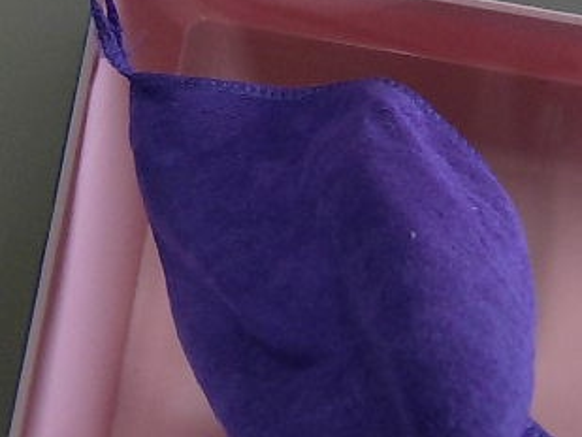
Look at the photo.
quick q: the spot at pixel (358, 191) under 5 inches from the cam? no
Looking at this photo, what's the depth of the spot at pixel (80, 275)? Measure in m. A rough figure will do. 0.38 meters
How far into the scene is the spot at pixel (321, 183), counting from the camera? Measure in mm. 278 millimeters
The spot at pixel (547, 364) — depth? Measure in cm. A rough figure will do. 43 centimeters
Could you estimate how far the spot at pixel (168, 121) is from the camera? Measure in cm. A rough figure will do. 31 centimeters
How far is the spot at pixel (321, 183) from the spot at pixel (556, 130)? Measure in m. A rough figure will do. 0.19 meters
